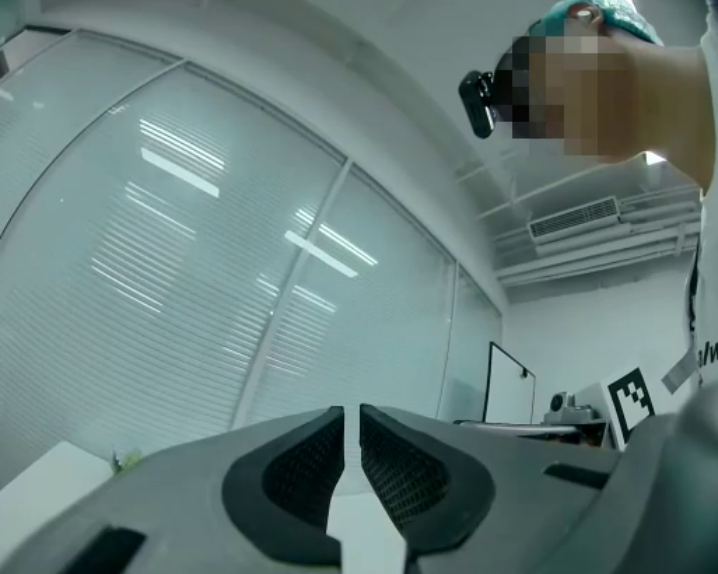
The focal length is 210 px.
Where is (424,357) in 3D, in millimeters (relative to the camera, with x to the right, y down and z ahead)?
(380, 400, 1148)

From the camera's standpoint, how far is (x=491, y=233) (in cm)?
231.6

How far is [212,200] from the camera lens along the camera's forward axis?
0.628m

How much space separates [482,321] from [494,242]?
1.096 m

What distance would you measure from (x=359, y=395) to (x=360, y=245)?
692 millimetres

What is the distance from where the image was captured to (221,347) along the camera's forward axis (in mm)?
567

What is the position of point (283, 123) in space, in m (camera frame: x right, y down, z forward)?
(-0.365, -0.838, 0.893)

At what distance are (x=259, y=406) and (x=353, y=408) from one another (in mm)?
392

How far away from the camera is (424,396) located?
1.086 meters

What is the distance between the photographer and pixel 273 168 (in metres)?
0.811

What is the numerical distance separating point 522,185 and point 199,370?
277.5 cm

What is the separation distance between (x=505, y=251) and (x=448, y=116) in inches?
63.89

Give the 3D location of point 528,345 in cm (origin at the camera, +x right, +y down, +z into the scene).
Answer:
(181.9, 58.7, 190.3)

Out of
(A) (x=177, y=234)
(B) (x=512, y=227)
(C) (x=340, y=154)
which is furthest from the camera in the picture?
(B) (x=512, y=227)

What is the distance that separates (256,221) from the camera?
72.3 centimetres

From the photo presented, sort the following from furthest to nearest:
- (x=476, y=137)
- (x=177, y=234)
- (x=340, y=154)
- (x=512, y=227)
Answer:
1. (x=512, y=227)
2. (x=476, y=137)
3. (x=340, y=154)
4. (x=177, y=234)

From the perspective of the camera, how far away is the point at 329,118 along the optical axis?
106.2 cm

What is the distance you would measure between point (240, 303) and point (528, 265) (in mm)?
2415

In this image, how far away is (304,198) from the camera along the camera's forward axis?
877 mm

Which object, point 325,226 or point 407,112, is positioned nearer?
point 325,226

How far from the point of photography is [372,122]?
4.323ft

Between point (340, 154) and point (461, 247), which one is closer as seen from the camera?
point (340, 154)

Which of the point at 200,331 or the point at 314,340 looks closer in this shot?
the point at 200,331
